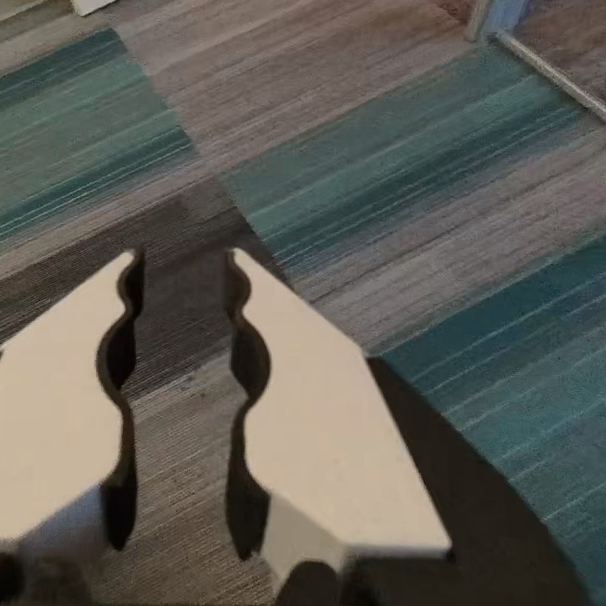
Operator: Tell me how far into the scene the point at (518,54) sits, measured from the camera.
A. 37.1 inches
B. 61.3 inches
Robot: B
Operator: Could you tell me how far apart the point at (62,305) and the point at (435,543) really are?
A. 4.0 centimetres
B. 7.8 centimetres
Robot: B
